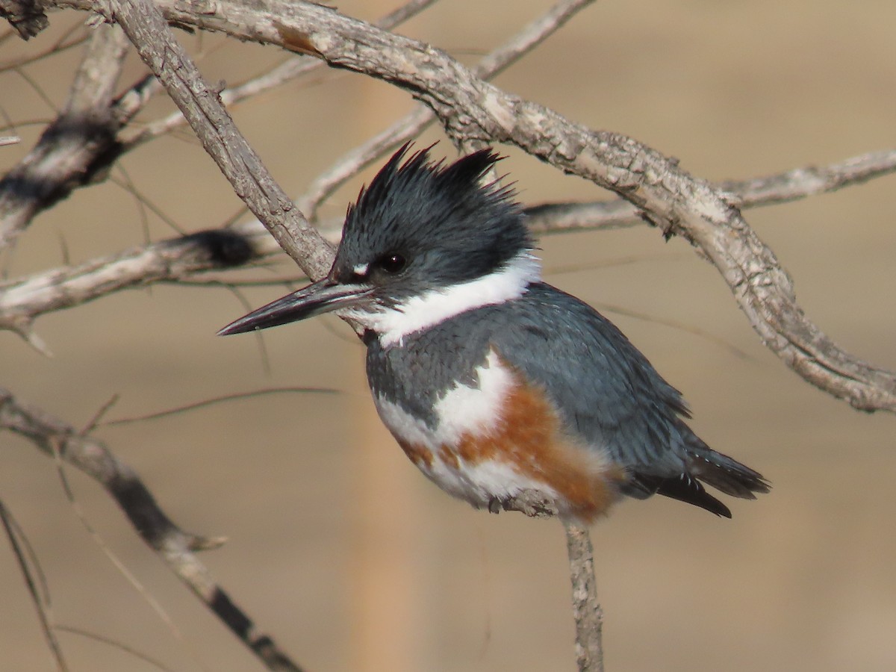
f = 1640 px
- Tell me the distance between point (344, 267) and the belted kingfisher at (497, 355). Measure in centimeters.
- ~7.6 centimeters
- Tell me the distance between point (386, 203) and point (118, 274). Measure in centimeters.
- ~12.1 centimeters
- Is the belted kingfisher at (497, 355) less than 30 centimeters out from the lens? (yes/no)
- no
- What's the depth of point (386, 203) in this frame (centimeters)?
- 70.5 centimeters from the camera.
